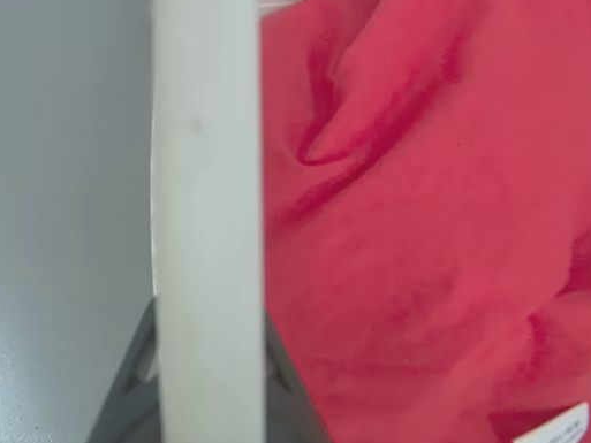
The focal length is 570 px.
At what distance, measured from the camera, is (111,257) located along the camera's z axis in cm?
18.3

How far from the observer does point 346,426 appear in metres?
0.17

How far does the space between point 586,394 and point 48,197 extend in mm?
174

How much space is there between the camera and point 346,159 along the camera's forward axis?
0.16m

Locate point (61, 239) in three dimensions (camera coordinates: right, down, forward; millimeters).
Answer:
(-78, 6, 177)

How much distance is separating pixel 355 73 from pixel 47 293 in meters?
0.12

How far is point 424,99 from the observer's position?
161 mm

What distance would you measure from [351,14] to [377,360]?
0.10m

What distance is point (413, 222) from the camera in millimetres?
155

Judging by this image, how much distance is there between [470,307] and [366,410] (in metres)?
0.04

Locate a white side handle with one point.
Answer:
(206, 112)

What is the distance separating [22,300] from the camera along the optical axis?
0.569 ft

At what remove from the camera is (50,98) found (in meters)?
0.18

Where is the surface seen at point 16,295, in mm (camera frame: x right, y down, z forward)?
(-92, 25, 173)

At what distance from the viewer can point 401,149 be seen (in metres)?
0.15
